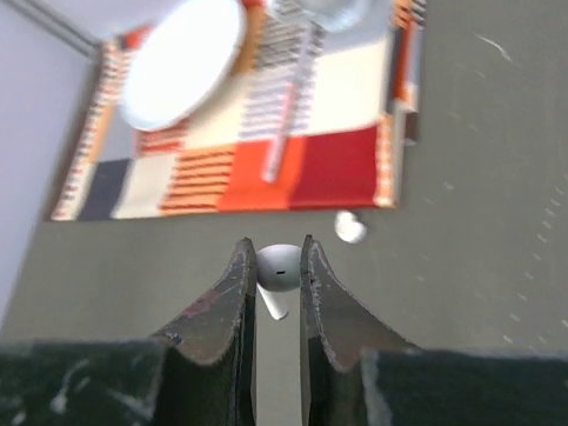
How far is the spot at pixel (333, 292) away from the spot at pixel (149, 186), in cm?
51.8 centimeters
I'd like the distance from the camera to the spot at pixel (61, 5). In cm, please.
77.0 centimeters
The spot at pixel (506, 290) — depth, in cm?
32.1 centimeters
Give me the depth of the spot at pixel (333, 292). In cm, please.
10.2 centimeters
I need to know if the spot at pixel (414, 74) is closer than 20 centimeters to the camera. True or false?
false
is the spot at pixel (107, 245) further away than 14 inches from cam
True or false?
true
